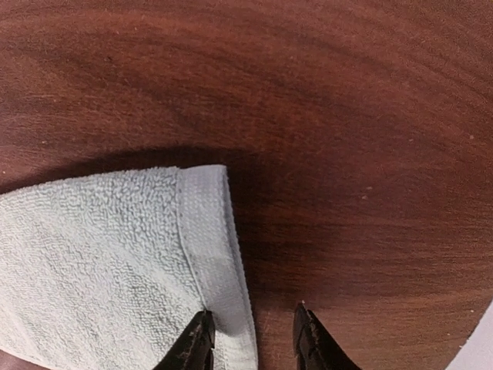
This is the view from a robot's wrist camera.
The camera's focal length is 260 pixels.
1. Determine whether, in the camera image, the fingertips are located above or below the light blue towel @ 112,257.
The fingertips appear below the light blue towel @ 112,257 in the camera image.
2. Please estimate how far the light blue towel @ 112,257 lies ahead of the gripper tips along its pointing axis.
About 9 mm along the axis.
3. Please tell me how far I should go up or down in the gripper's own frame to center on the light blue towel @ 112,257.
Go 23 mm up.
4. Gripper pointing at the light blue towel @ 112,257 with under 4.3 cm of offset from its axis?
no
